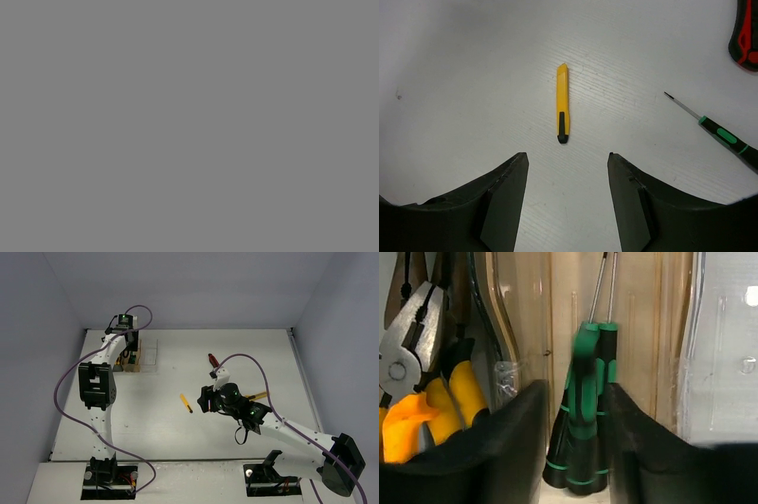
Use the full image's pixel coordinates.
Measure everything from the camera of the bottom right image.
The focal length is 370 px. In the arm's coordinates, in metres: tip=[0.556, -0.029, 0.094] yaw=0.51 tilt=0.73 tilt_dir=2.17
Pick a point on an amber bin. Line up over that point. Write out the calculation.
Amber bin: pixel (659, 303)
Where the gripper would land: (584, 368)
Offset right in the picture ≈ 0.040 m
Offset up in the picture ≈ 0.032 m
Picture right, in the arm's axes = (cos(yaw), sin(yaw)) = (cos(0.51), sin(0.51)) = (0.873, 0.488)
Picture up, in the arm's axes = (-sin(yaw), cos(yaw)) = (-0.488, 0.873)
Move = offset right × picture right + offset up × picture up = 0.040 × (0.873, 0.488) + 0.032 × (-0.488, 0.873) = (0.019, 0.047) m
Target = tip + move = (0.556, -0.029) + (0.019, 0.047) = (0.575, 0.018) m
Length of the move = √(0.019² + 0.047²) = 0.051 m
Lined up to begin with (within 0.02 m)? 0.051 ≥ 0.02, so no
